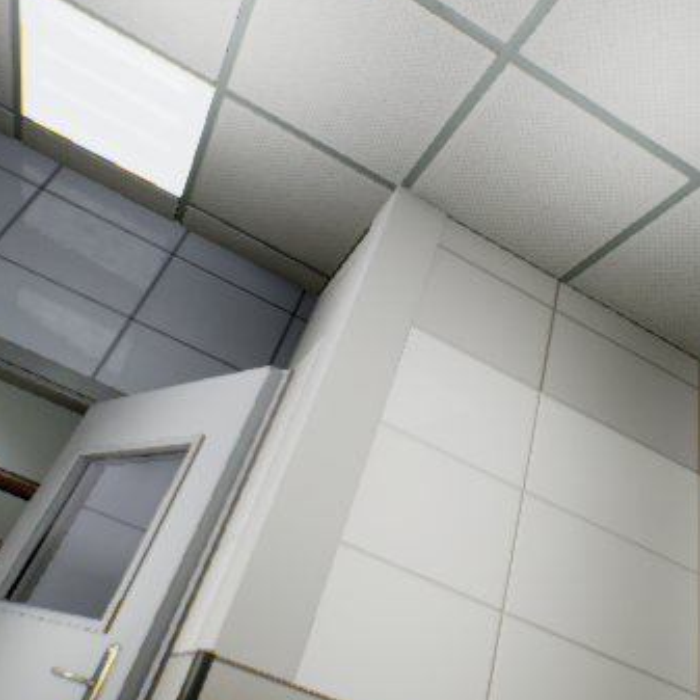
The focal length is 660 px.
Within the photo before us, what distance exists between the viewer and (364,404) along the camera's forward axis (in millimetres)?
2780

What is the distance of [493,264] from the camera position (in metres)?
3.37

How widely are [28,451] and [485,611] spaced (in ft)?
18.5

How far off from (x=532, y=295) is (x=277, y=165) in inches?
59.3

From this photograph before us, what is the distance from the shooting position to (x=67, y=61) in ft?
10.9

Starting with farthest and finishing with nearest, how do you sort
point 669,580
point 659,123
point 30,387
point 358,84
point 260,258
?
point 260,258 > point 30,387 > point 669,580 > point 358,84 > point 659,123

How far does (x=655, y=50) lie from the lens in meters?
2.24

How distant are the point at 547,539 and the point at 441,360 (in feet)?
2.90

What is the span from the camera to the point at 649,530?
311cm

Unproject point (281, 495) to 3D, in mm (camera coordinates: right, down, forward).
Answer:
(-232, 506, 2527)

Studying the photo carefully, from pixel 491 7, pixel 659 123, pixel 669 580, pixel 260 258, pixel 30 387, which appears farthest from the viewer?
pixel 260 258

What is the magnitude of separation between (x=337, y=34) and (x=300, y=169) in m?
0.88

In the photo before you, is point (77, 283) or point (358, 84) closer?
point (358, 84)

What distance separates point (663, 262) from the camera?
10.2 feet

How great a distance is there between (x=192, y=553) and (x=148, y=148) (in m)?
2.35

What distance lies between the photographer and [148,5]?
2.86 metres

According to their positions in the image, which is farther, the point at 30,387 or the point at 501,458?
the point at 30,387

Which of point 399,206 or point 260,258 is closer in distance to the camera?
point 399,206

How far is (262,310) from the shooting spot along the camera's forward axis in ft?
13.8

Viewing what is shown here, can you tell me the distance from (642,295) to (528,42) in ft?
5.21

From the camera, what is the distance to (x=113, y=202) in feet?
13.5

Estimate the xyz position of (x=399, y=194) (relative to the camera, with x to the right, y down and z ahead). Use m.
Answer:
(0.26, -0.80, 3.27)

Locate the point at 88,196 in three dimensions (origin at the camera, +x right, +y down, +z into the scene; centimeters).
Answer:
(-154, -94, 408)
